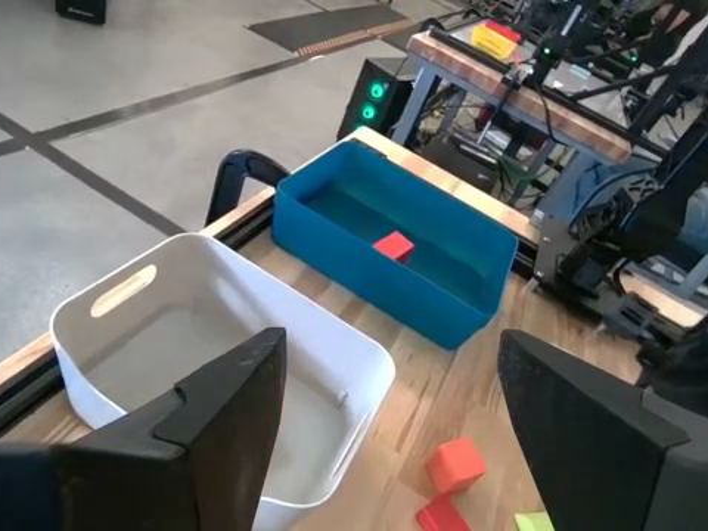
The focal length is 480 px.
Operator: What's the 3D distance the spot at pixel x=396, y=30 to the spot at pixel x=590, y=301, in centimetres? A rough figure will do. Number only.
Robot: 504
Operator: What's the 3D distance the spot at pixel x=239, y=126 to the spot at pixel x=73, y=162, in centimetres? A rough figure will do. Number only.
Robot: 88
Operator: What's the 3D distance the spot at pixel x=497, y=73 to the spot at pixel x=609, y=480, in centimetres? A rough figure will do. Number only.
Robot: 166
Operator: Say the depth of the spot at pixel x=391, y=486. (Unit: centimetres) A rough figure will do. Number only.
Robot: 36
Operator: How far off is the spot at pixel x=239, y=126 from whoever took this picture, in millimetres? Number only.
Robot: 2468
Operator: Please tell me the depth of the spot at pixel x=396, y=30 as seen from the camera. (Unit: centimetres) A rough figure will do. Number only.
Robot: 500
